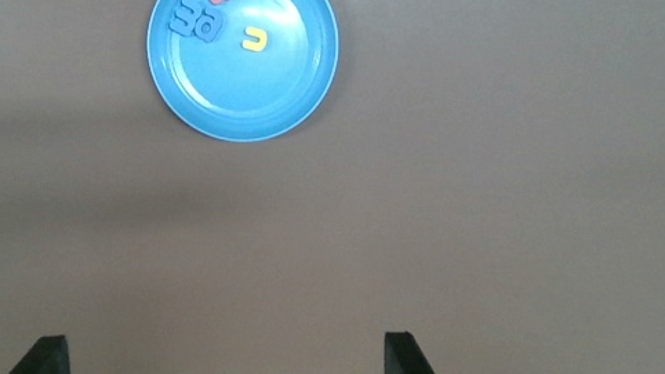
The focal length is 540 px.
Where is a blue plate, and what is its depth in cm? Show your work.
Pixel: (243, 26)
Edges: (148, 44), (337, 44)
Size in pixels = 337 − 148 = 189 px
True size ≈ 19.5 cm
Depth = focal length × true size / size in pixels = 540 × 19.5 / 189 = 55.7 cm
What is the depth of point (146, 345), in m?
0.65
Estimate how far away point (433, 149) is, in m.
0.59
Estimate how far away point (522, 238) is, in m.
0.62
